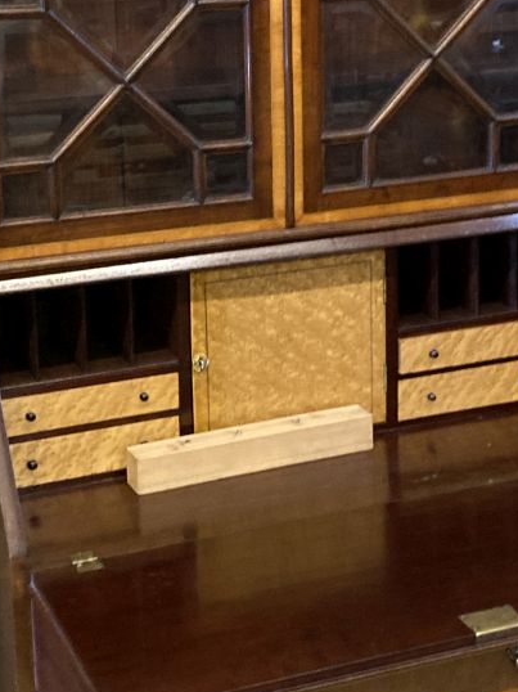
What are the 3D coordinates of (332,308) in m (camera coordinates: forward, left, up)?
(2.07, -0.10, 0.05)

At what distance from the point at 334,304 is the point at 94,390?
0.34 metres

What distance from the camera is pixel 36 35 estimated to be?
1.75 meters

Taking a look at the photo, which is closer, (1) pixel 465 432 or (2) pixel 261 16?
(2) pixel 261 16

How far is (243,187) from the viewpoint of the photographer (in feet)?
6.21

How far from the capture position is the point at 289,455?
2056mm

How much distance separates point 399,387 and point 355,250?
0.92 feet

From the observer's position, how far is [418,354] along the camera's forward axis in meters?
2.15

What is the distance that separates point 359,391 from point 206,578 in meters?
0.44

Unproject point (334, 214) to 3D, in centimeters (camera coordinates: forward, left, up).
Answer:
(194, -10, 17)

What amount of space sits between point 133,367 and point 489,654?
58 centimetres

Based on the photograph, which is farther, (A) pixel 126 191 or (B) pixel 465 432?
(B) pixel 465 432

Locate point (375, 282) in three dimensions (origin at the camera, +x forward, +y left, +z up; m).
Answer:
(2.09, -0.16, 0.09)

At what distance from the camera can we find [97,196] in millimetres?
1825

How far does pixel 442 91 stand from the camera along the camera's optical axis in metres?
1.97

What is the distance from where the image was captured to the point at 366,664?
1.64m

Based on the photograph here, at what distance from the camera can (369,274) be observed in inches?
81.9

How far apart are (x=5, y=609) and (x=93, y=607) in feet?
0.52

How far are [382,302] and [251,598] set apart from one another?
0.51m

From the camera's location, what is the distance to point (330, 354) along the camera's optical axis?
209 cm
